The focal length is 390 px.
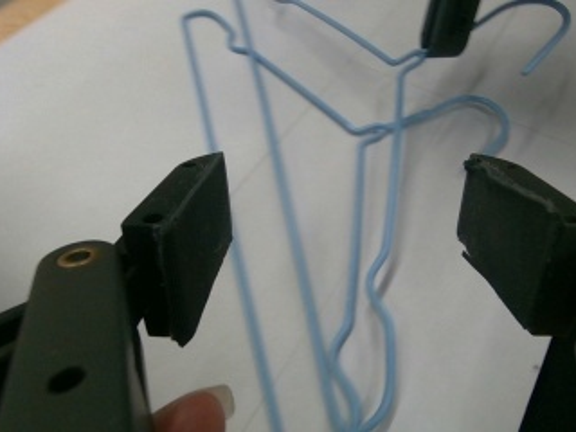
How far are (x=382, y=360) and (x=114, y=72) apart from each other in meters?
0.314

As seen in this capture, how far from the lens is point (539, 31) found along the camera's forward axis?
30.8cm

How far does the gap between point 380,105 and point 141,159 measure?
0.179 meters

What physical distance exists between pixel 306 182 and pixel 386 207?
5.5 centimetres

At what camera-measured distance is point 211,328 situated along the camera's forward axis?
21.7cm

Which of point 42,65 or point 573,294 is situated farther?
point 42,65

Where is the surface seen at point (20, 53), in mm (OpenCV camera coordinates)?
(-242, -149, 374)

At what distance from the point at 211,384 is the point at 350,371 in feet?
0.232

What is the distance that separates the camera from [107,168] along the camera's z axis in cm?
28.8

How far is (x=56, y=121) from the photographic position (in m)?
0.320

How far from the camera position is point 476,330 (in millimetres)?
196

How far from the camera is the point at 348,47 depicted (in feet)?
1.066

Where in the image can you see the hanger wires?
(285,216)

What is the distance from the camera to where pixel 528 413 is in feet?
0.572

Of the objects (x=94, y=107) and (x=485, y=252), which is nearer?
(x=485, y=252)

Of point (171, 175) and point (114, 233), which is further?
point (114, 233)

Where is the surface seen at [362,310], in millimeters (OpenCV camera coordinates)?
(41, 52, 211)

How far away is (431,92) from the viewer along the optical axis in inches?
11.29
